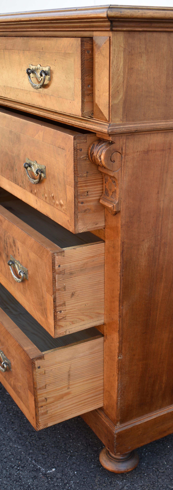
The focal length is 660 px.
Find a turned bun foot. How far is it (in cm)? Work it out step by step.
Location: (118, 461)
Edges: (99, 459), (138, 462)
Apparent span = sqrt((138 - 99)^2 + (462 - 459)^2) = 39 px
Physical span: about 10.4 cm
Depth = focal length * physical span / apparent span = 660 * 10.4 / 39 = 176.0 cm
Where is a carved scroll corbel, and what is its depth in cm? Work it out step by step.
Location: (108, 172)
Edges: (102, 139), (115, 213)
Apparent span = sqrt((115 - 102)^2 + (213 - 139)^2) = 75 px
Physical span: about 16.0 cm
Depth = focal length * physical span / apparent span = 660 * 16.0 / 75 = 140.8 cm
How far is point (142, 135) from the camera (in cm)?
141.5
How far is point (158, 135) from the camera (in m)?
1.442
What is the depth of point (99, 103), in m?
1.363
